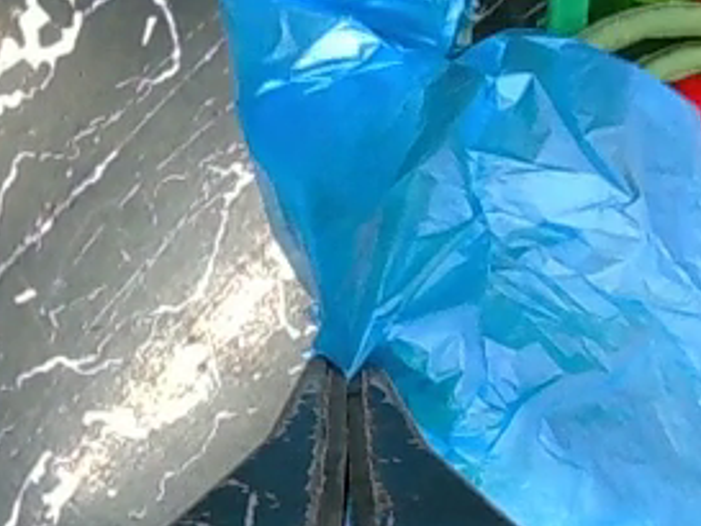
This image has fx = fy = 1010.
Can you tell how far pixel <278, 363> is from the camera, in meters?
around 0.400 meters

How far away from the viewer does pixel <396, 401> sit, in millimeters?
around 125 millimeters

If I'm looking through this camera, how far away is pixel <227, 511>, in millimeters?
around 90 millimeters

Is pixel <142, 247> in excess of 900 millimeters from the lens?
no

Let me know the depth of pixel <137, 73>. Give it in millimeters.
around 381 millimeters

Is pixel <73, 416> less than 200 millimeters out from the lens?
no

